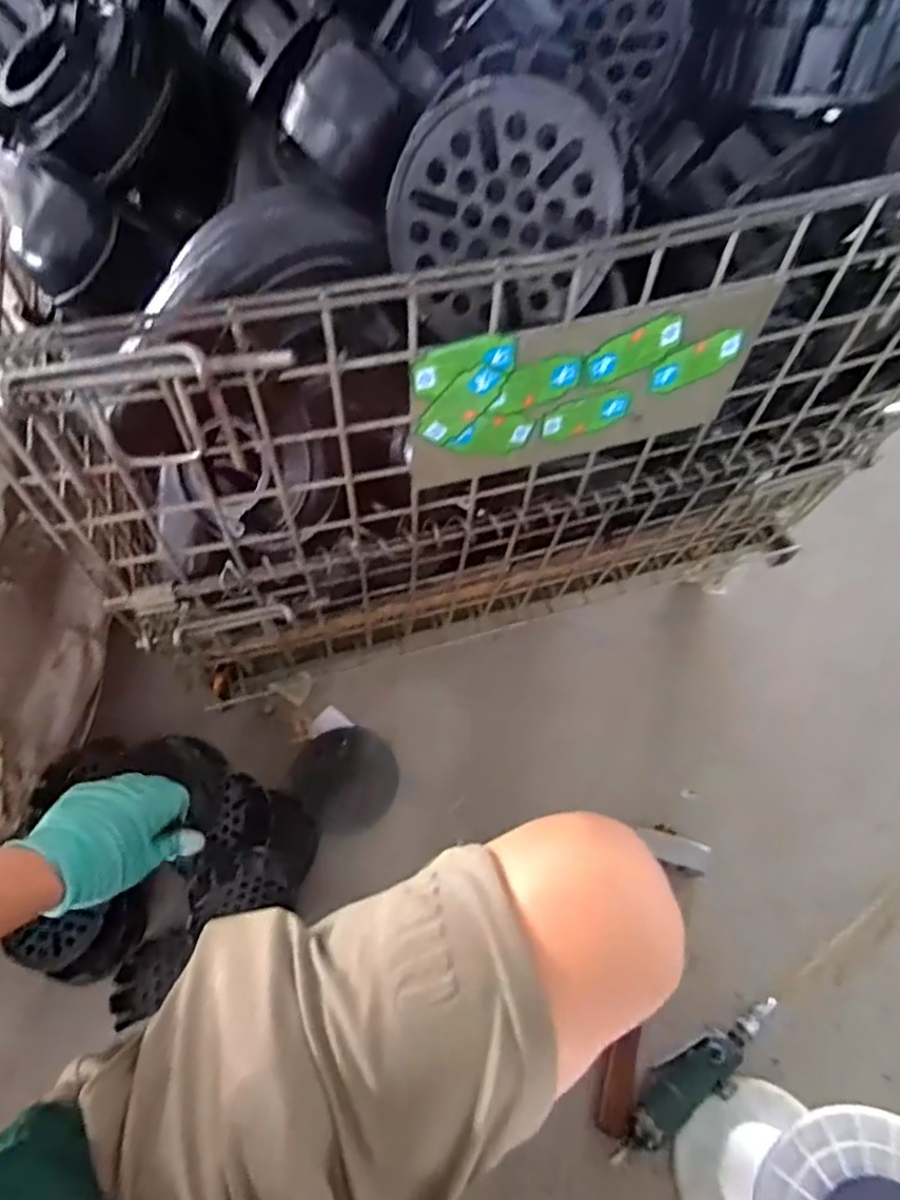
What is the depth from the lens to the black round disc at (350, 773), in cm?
87.9
